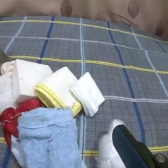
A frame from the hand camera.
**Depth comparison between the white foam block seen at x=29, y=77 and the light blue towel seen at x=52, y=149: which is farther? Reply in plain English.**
The white foam block lies farther out.

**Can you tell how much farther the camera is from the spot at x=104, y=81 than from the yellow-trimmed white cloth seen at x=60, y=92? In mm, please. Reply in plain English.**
Roughly 104 millimetres.

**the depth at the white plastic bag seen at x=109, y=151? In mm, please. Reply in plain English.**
Around 179 millimetres.

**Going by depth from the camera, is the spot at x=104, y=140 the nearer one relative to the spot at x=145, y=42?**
Yes.

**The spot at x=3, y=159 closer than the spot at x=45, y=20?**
Yes.

